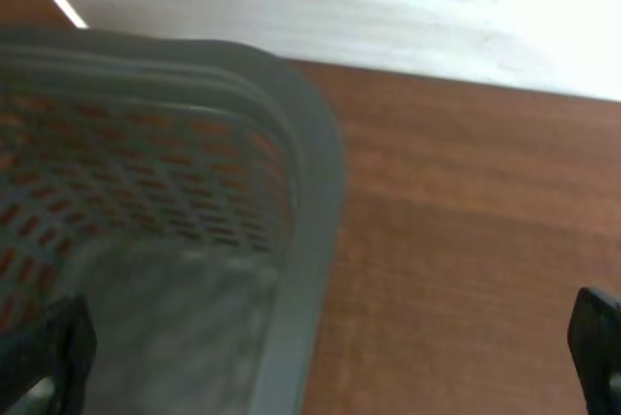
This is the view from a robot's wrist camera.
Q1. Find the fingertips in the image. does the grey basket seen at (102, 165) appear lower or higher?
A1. Higher

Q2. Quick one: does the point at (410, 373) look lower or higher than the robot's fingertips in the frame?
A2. Lower

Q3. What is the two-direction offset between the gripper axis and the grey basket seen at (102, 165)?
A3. Left: 15.8 centimetres, down: 8.5 centimetres

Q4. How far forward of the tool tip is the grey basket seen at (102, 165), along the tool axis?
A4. 22.0 centimetres

